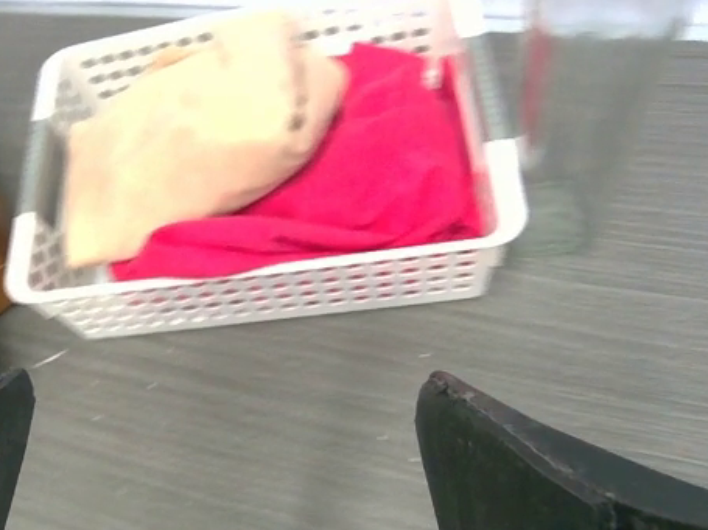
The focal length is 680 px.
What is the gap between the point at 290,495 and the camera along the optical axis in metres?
0.388

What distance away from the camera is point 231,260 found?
360 millimetres

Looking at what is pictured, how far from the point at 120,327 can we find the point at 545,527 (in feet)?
1.244

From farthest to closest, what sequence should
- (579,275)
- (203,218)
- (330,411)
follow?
(579,275) → (330,411) → (203,218)

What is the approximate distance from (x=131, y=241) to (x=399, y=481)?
0.692ft

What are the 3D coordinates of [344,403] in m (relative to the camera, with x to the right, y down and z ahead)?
(-0.007, 0.084, 0.412)

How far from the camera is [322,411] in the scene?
411mm

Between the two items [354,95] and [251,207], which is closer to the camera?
[251,207]

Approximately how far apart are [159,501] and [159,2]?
0.458 m

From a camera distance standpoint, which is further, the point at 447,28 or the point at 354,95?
the point at 447,28

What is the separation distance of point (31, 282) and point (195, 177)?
0.402ft

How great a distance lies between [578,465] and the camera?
96mm

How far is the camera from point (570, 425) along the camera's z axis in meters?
0.396

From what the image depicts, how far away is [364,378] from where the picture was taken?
1.372 feet

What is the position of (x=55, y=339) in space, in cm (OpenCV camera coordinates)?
(-21.3, 5.3, 45.1)

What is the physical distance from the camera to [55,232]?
1.368ft

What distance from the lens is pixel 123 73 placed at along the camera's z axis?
491mm

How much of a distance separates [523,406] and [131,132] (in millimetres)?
292

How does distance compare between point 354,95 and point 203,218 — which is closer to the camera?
point 203,218

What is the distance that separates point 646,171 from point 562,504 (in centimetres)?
42.1

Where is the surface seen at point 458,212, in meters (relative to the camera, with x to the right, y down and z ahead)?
(0.058, -0.030, 0.407)

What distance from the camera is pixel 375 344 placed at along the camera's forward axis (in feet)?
1.407

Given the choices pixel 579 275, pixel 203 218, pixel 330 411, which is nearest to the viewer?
pixel 203 218
